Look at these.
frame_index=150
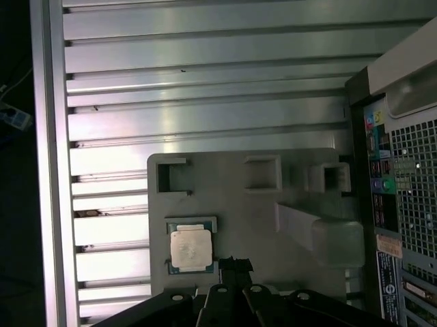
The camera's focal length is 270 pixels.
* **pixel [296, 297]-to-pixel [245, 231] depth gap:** 193 millimeters
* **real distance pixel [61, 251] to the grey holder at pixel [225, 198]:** 194 millimeters
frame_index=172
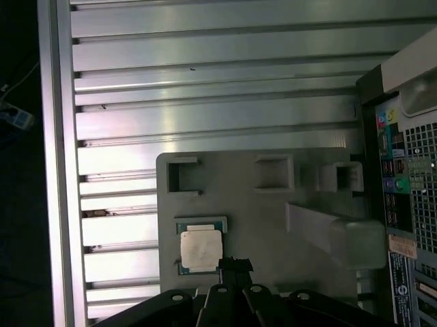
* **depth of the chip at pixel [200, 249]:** 280 millimeters
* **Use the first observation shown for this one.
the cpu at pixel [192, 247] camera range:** 284 millimeters
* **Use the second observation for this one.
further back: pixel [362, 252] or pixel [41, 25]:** Pixel [41, 25]
